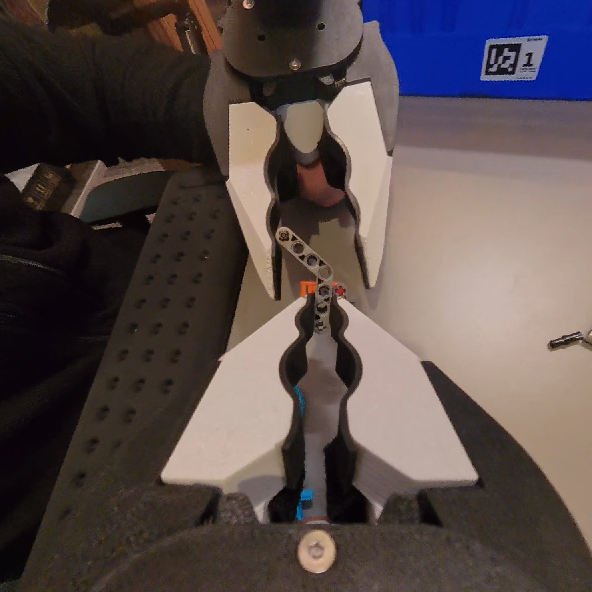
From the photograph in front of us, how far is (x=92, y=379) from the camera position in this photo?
0.266 m

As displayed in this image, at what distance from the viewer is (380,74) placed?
0.172 meters

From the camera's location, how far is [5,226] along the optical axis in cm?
26.7

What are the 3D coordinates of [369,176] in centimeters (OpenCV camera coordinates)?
(3.7, -5.7, 16.3)

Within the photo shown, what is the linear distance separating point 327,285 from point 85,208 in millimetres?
654

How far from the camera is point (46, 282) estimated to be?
0.820 ft

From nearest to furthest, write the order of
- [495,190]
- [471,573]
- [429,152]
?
1. [471,573]
2. [495,190]
3. [429,152]

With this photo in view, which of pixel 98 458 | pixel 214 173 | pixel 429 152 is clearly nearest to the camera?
pixel 98 458

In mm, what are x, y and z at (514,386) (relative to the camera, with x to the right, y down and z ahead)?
(128, 54, 172)

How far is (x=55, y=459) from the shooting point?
23.8 cm

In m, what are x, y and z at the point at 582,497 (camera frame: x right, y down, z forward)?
(0.143, 0.100, 0.138)

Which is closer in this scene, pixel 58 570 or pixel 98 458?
pixel 58 570

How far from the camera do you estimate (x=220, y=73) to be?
0.186 m

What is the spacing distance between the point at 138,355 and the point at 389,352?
0.211 meters

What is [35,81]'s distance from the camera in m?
0.305

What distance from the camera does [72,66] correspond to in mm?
314

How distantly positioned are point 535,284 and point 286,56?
19.5 cm

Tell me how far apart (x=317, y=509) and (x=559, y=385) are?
0.509ft

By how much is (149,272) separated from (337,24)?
0.215 m

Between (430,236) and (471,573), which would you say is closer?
(471,573)

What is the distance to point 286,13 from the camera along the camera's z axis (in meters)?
0.180

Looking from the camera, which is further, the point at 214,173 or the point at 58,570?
the point at 214,173

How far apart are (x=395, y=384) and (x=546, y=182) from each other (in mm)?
237
